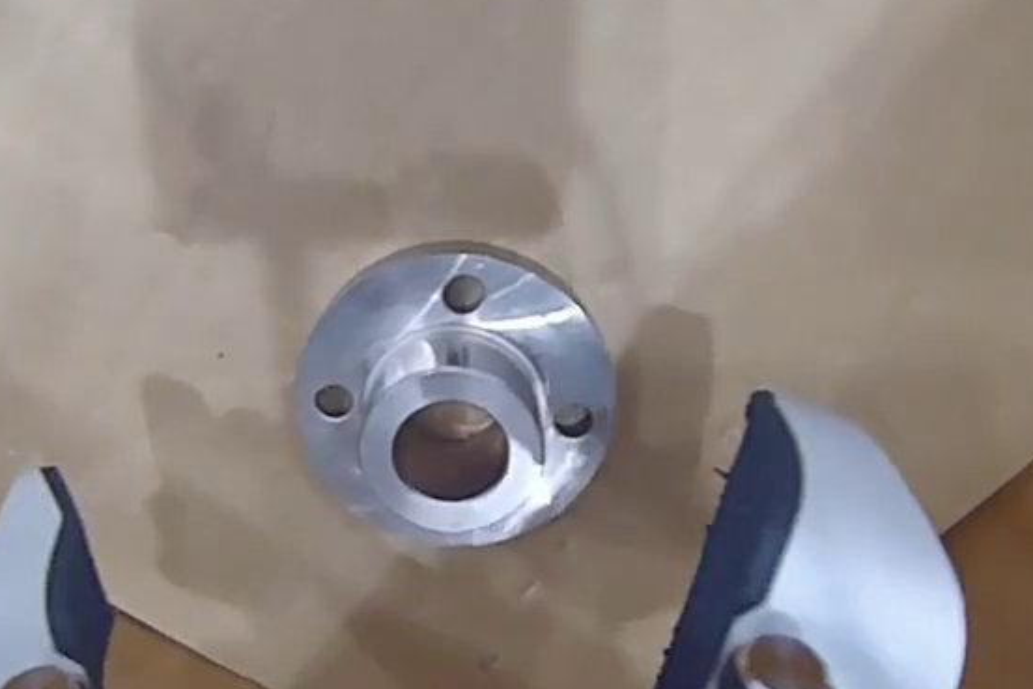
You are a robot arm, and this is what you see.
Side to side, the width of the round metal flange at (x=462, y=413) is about 55 millimetres.
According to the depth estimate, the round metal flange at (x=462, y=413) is 155 millimetres from the camera.
